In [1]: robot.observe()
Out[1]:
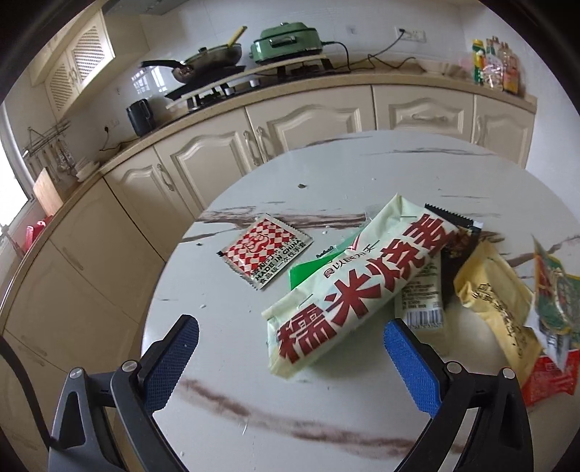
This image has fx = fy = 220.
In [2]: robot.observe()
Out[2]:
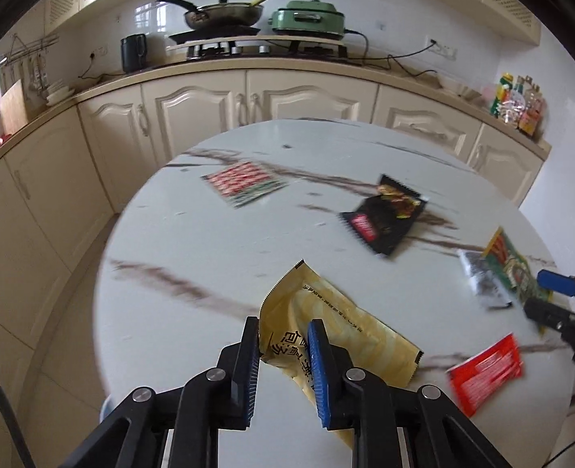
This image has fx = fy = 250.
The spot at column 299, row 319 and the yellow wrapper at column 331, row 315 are 1.8 centimetres apart.
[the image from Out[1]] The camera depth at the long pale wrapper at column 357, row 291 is 12.1 centimetres.
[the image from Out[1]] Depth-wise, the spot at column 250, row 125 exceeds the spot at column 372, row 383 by 54.5 centimetres.
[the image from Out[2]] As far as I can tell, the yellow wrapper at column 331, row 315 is 12.7 centimetres from the camera.
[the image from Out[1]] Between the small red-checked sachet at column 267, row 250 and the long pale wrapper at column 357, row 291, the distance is 9.9 centimetres.
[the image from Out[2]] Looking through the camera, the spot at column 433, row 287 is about 17.2 centimetres away.
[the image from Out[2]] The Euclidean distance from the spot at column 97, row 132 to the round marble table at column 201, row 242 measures 112.4 centimetres.
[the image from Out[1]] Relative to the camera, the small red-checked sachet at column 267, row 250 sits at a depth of 19.9 centimetres.
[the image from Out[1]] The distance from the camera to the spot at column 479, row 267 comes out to 12.0 centimetres.
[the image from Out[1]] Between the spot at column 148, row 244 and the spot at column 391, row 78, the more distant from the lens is the spot at column 148, row 244.
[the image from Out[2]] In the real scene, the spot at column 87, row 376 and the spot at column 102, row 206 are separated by 85.3 centimetres, point to point.
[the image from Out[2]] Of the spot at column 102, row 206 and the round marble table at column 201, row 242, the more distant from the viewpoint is the spot at column 102, row 206.
